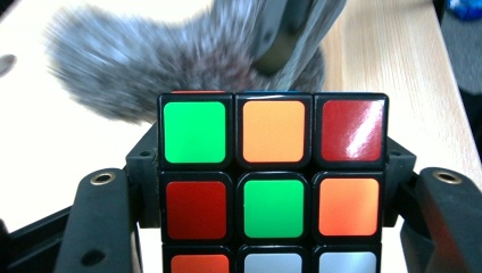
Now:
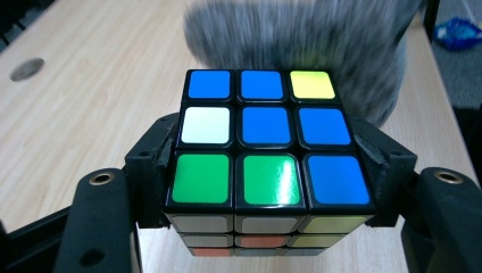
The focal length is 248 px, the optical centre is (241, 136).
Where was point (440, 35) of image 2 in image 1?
[453, 5]
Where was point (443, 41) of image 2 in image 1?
[456, 11]
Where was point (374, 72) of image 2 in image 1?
moved
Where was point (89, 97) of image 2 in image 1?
[61, 98]
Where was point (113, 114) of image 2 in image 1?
[86, 117]
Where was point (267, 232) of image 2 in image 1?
out of view
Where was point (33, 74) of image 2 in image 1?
[4, 73]
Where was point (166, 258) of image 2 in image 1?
out of view
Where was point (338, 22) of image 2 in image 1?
moved
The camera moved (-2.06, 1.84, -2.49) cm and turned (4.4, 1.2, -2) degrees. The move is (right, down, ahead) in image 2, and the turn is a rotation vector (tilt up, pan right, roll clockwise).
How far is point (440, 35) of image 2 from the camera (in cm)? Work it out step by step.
Match in image 1: (453, 5)
Lens distortion: small
Without the rotation = (453, 5) rotated by (-4.4, -1.2, 2) degrees = (441, 37)
Parallax in y = 37 − 35 = 2 px, too small to triangulate
Depth ≈ 118.1 cm
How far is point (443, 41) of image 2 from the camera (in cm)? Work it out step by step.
Match in image 1: (456, 11)
Lens distortion: small
Without the rotation = (456, 11) rotated by (-4.4, -1.2, 2) degrees = (444, 43)
Parallax in y = 43 − 41 = 2 px, too small to triangulate
Depth ≈ 116.6 cm
